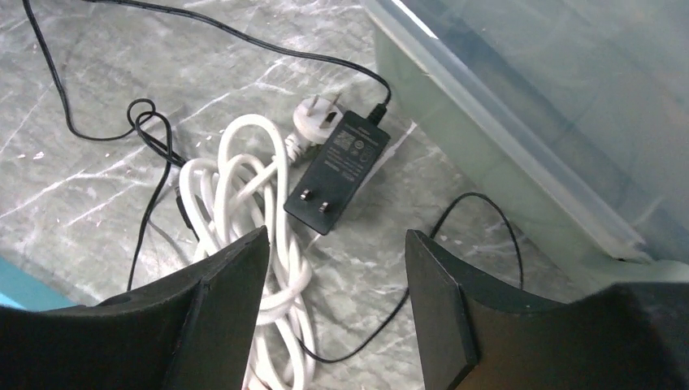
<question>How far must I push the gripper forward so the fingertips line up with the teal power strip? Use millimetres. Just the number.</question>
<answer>15</answer>
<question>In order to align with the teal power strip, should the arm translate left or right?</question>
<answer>left</answer>
